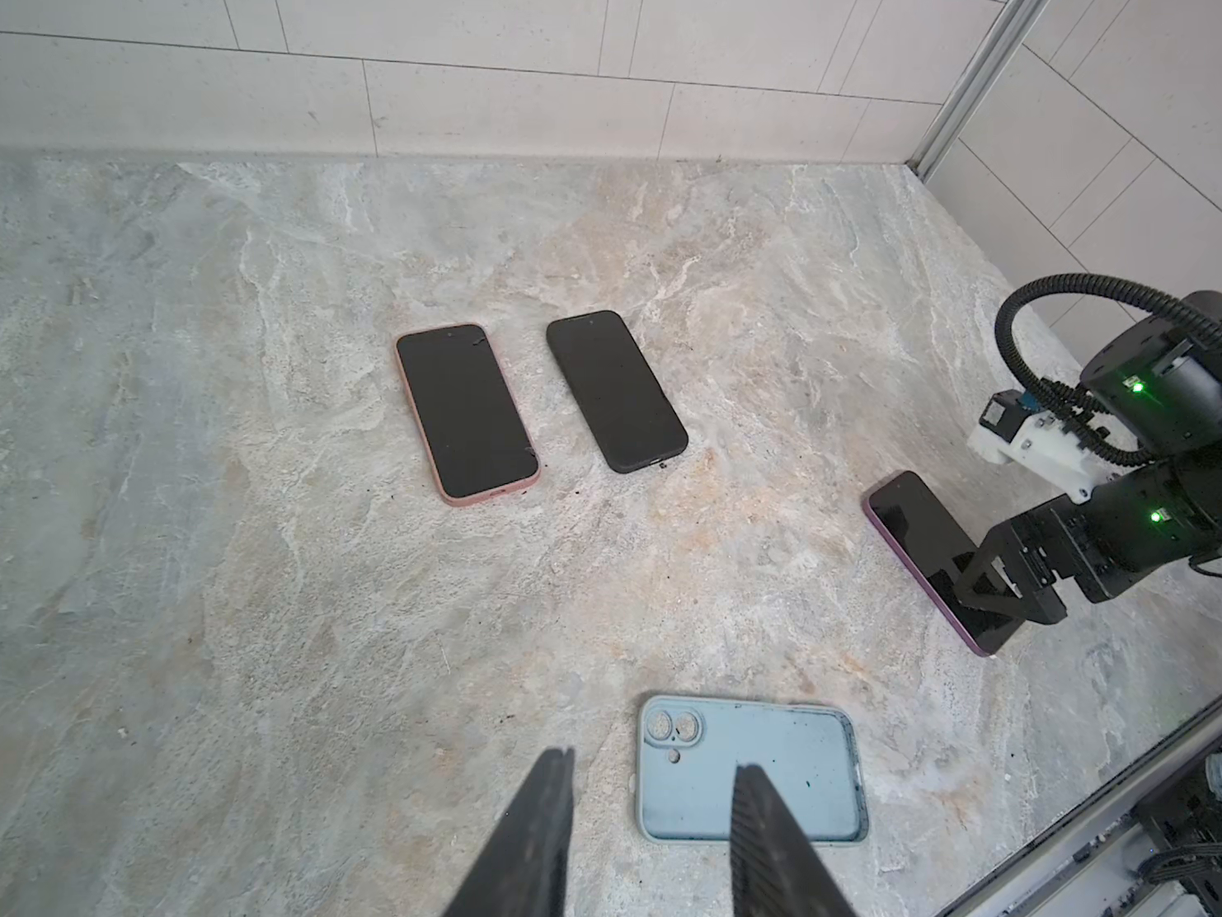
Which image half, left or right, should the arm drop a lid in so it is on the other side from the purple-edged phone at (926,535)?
Left

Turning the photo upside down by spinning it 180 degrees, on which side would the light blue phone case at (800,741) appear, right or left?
Left

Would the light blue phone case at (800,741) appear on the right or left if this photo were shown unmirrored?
Right

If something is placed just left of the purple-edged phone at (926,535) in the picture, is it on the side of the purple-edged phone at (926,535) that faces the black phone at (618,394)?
Yes

